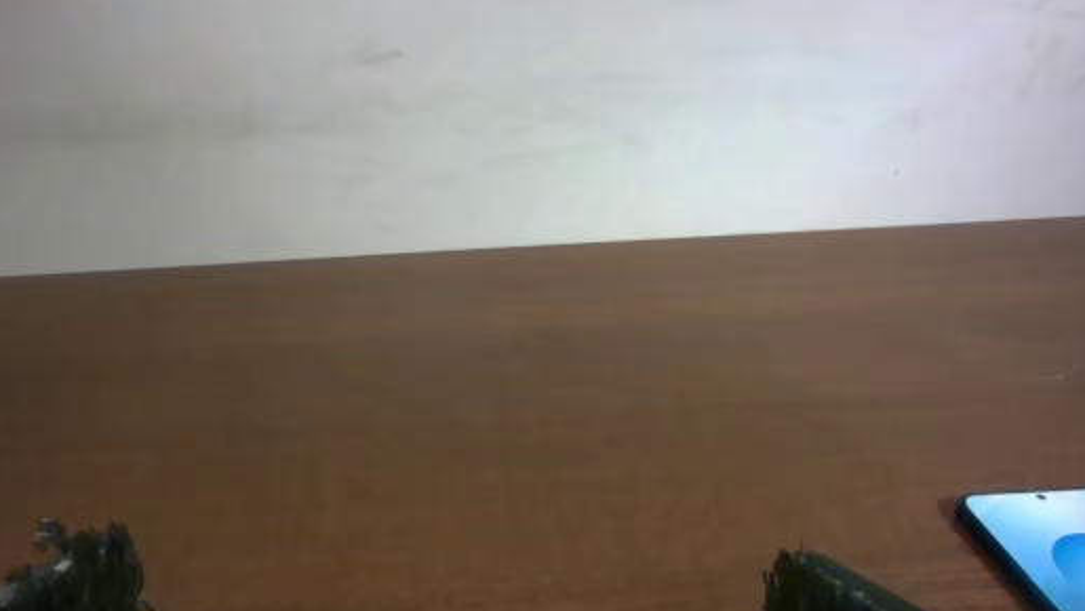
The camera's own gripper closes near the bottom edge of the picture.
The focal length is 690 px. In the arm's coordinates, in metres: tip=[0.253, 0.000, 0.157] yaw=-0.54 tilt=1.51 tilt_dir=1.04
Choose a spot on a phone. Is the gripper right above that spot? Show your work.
Phone: at (1058, 536)
Going straight down, the gripper lands: below the image
Offset right in the image ≈ 0.259 m
Offset up in the image ≈ 0.157 m
Image right, in the arm's axes = (cos(yaw), sin(yaw)) = (cos(-0.54), sin(-0.54)) = (0.858, -0.514)
Image up, in the arm's axes = (-sin(yaw), cos(yaw)) = (0.514, 0.858)
Move = offset right * image right + offset up * image up = 0.259 * (0.858, -0.514) + 0.157 * (0.514, 0.858) = (0.303, 0.002) m
New position = tip + move = (0.253, 0.000) + (0.303, 0.002) = (0.556, 0.002) m
Length of the move = sqrt(0.303^2 + 0.002^2) = 0.303 m
Lined up (within 0.02 m)? 0.303 >= 0.02, so no
